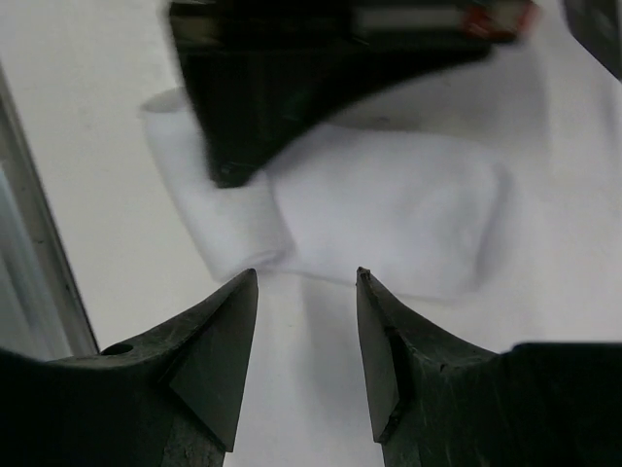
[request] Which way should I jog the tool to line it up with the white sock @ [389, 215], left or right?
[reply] Right.
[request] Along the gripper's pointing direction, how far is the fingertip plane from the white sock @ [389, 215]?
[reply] About 2.1 inches.
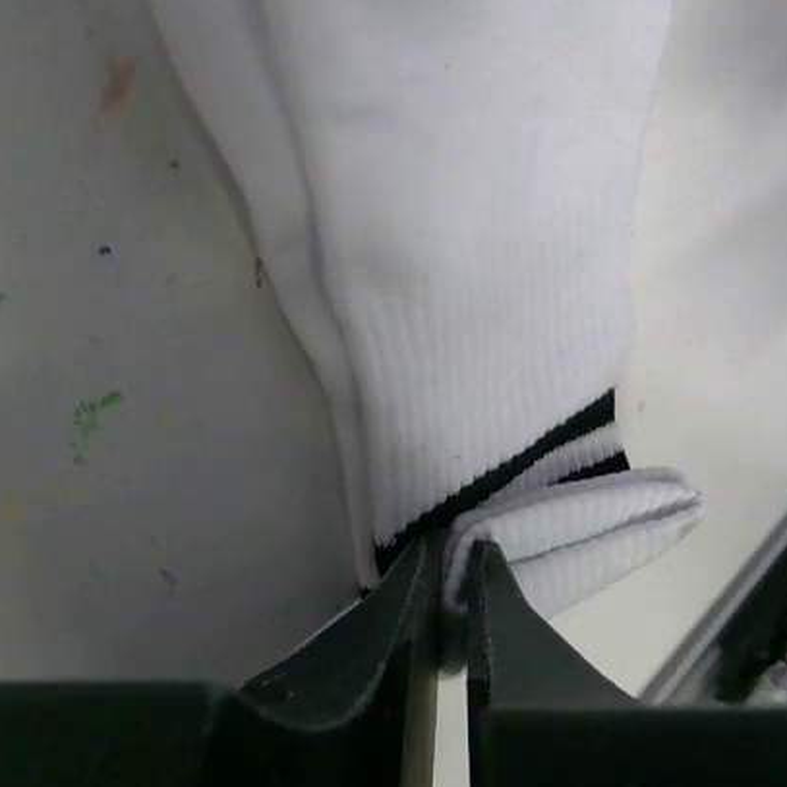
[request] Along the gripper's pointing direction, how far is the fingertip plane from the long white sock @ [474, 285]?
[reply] About 1.0 inches.
